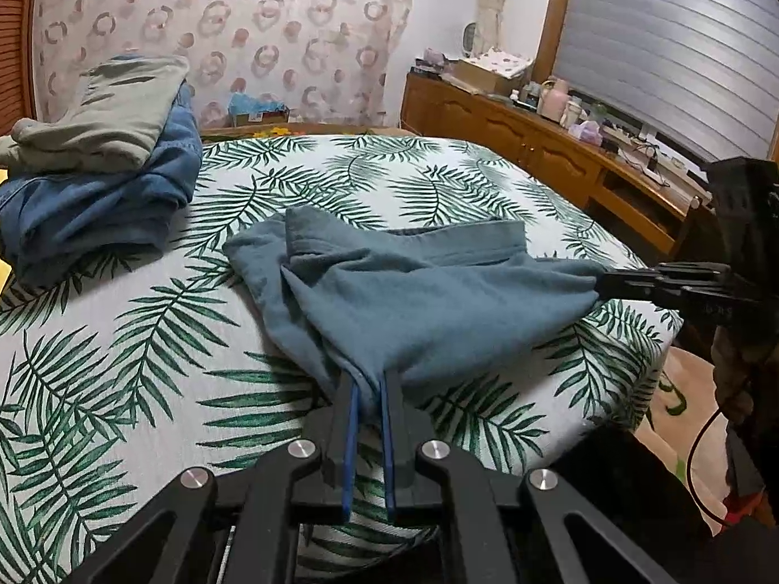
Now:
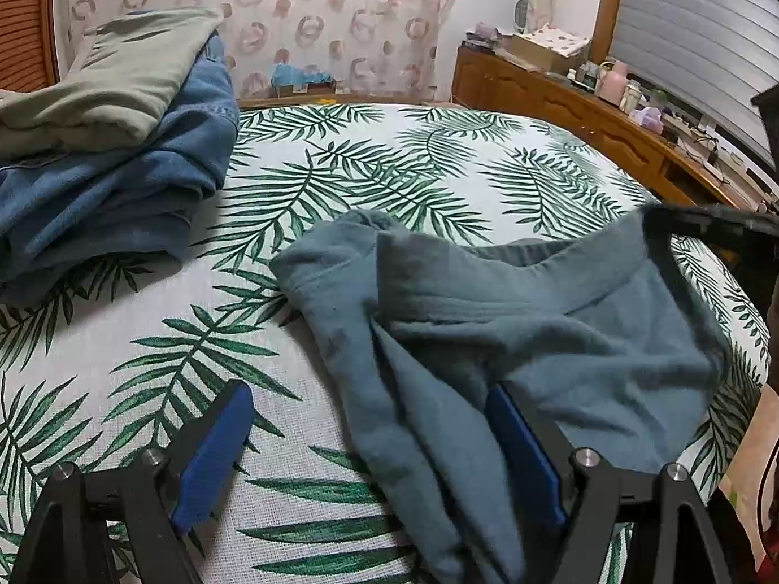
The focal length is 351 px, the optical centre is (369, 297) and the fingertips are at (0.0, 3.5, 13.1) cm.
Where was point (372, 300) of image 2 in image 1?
[283, 255]
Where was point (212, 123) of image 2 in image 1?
[185, 156]
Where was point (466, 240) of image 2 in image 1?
[360, 229]
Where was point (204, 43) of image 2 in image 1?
[177, 92]
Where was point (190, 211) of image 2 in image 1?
[169, 218]
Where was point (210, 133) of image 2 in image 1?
[183, 162]
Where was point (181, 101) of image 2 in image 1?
[163, 139]
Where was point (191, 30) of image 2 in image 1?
[167, 82]
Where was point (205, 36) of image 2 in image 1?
[177, 87]
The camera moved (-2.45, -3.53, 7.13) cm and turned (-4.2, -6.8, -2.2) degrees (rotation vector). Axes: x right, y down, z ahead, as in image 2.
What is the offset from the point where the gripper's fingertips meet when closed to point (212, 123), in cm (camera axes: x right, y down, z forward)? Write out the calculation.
Same point in image 1: (185, 156)
Lens distortion: too large to triangulate
Depth: about 14.1 cm
Right of the camera: about -7.5 cm
Down from the camera: about -8.3 cm
From the fingertips = (right, down, depth) - fingertips = (-7.5, -8.3, 14.1) - (0.0, 3.5, 13.1) = (-7.5, -11.8, 1.0) cm
Is that point where the fingertips would close? no
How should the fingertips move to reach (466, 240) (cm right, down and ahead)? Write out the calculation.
Same point in image 1: (360, 229)
Lens distortion: small
Without the rotation = (360, 229) rotated by (4.2, 6.8, 2.2) degrees = (405, 202)
Shift in x = 405 - 466 = -61 px
Pixels from centre = 405 - 369 = 36 px
Depth = (focal length * move right - pixels from centre * move ahead) / shift = (351 * (-2.45) - 36 * 7.13) / (-61) = (-859.95 - 256.68) / (-61) = -1116.63 / (-61) = 18.3 cm
Right of the camera: about 5.3 cm
Down from the camera: about -3.1 cm
From the fingertips = (right, down, depth) - fingertips = (5.3, -3.1, 18.3) - (0.0, 3.5, 13.1) = (5.3, -6.6, 5.2) cm
Is that point where the fingertips would close? no
